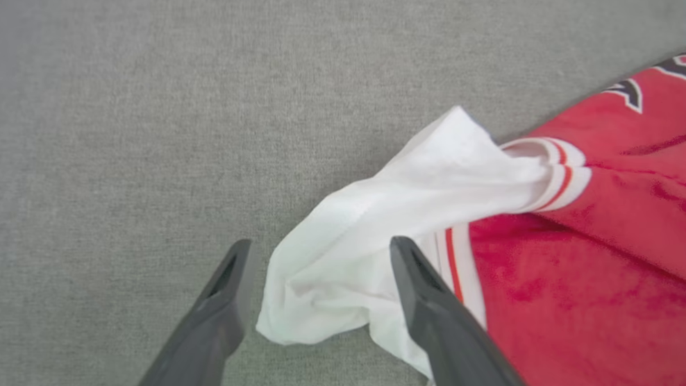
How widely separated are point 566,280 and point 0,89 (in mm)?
312

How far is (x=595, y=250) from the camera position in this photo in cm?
17.2

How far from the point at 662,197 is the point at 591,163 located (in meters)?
0.043

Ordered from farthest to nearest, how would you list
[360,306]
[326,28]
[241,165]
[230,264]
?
[326,28] > [241,165] > [360,306] > [230,264]

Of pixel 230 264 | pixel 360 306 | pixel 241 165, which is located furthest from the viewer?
pixel 241 165

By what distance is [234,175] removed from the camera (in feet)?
0.571

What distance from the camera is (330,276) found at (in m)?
0.142

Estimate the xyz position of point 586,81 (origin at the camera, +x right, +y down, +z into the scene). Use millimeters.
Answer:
(159, -73, 227)

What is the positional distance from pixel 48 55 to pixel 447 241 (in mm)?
239

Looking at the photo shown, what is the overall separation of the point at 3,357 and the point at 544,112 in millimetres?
308

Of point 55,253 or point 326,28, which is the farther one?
point 326,28

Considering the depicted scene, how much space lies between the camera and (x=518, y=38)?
22.7 cm

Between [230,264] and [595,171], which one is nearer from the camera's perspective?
[230,264]

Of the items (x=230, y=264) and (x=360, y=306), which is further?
(x=360, y=306)

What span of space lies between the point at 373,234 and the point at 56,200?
0.155m

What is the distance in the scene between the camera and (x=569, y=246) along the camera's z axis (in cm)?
17.0

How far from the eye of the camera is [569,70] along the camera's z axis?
0.748ft

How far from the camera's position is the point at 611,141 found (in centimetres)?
18.8

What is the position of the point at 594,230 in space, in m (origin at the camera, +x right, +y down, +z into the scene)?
(0.118, 0.018, 0.164)

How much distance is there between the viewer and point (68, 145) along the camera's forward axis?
169 mm

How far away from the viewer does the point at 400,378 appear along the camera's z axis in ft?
0.510

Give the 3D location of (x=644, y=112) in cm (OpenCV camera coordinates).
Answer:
(17.7, -4.7, 20.2)
